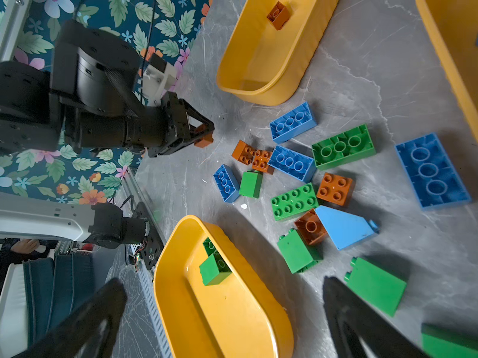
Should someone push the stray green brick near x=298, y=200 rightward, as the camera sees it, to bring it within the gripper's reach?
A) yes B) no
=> B
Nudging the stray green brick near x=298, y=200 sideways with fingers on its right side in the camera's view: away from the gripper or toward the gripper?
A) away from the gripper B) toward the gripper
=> B
